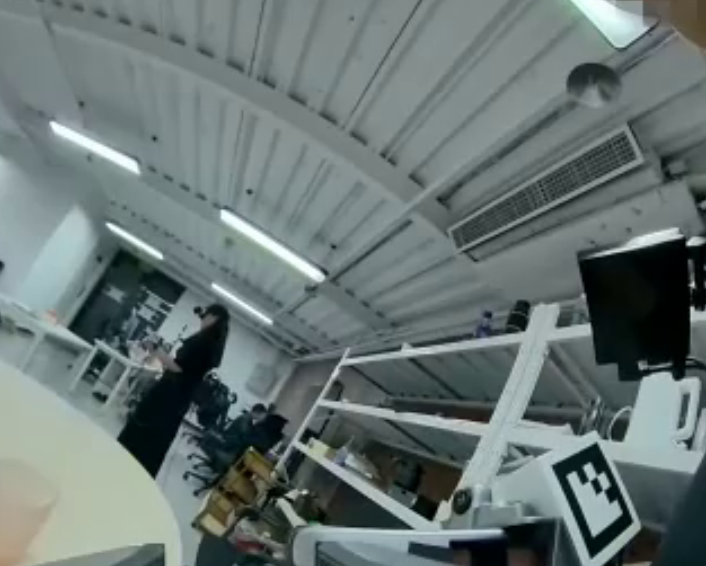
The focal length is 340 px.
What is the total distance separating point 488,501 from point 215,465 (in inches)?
136.62

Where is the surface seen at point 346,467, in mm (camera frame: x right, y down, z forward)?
(10, 1106, 1895)

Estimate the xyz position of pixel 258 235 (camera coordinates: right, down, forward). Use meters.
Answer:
(-0.893, -0.485, 3.297)

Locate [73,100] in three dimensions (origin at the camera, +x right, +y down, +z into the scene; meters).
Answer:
(-2.753, -2.220, 2.828)

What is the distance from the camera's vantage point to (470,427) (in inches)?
51.29

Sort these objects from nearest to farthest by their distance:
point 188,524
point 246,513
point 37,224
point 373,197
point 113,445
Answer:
point 113,445, point 246,513, point 188,524, point 373,197, point 37,224

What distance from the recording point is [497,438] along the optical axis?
1166mm

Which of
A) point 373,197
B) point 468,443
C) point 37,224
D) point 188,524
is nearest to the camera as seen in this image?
point 468,443

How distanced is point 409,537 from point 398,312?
4079 millimetres

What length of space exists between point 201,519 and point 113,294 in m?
3.372

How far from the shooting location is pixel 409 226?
296.2cm

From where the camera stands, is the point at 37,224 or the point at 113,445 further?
the point at 37,224

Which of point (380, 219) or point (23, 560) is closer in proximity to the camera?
point (23, 560)

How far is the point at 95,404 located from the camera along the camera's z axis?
124.21 inches

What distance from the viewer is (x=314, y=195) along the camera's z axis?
3142 millimetres

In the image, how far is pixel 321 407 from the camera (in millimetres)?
2823

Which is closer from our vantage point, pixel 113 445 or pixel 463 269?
pixel 113 445

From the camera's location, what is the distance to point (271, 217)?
3.710m

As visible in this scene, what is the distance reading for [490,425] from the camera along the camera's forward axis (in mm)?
1231

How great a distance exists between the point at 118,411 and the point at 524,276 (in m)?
4.612

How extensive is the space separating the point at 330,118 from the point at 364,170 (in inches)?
17.46

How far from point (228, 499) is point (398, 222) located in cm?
270.6

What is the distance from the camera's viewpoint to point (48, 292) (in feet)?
11.136
